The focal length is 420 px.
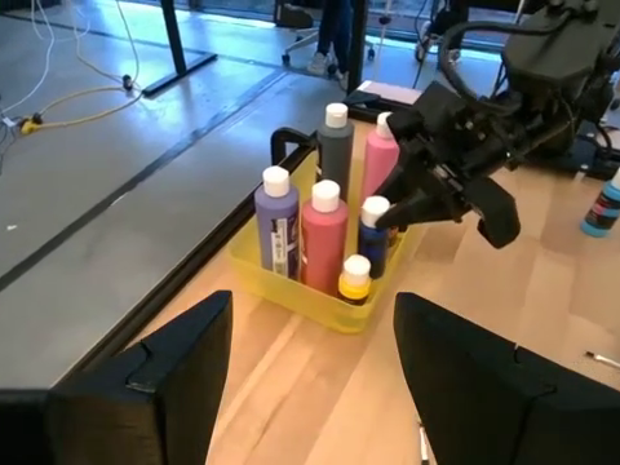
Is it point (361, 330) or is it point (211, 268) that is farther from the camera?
point (211, 268)

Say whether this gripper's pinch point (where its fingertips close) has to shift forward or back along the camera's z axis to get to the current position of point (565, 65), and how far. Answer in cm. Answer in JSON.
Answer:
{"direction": "forward", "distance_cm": 22.4}

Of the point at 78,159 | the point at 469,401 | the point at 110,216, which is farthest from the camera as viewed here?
the point at 78,159

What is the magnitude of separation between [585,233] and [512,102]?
331 millimetres

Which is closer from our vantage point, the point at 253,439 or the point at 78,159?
the point at 253,439

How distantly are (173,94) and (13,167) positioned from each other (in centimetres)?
110.8

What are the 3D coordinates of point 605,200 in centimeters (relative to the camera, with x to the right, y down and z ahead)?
(38.5, -4.1, 58.0)

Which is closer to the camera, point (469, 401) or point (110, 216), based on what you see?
point (469, 401)

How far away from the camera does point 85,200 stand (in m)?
1.988

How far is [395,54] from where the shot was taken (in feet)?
10.439

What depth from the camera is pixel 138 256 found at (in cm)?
172.4

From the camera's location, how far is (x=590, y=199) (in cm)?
67.5

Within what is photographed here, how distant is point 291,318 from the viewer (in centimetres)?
50.5

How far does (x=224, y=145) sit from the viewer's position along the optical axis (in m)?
2.355

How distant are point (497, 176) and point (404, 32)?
9.834 feet

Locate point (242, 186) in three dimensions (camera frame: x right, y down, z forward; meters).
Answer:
(-0.345, -0.230, 2.089)

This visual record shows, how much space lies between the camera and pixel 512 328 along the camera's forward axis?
0.502 m

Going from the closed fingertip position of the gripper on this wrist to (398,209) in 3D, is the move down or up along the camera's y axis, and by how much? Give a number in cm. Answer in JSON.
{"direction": "up", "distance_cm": 4.2}

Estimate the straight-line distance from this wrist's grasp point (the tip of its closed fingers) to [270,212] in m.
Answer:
0.342

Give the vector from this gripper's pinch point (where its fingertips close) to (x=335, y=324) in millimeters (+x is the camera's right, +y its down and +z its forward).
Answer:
(27, 86, 376)

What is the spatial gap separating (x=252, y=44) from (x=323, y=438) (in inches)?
139.25

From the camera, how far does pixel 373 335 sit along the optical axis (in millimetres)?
492

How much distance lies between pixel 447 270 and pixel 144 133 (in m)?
2.304

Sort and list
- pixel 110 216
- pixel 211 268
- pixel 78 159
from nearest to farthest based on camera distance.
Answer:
pixel 211 268, pixel 110 216, pixel 78 159

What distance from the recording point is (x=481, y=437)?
0.235 ft

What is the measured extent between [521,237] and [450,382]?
1.954 ft

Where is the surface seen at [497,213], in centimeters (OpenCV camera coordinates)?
(15.2, -1.5, 35.4)
